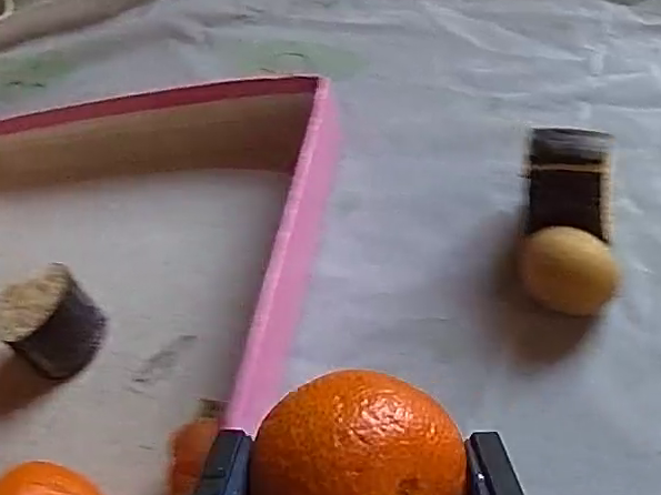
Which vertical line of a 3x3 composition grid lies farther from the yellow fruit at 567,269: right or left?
Left
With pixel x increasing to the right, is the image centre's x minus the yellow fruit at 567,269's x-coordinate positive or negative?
Negative
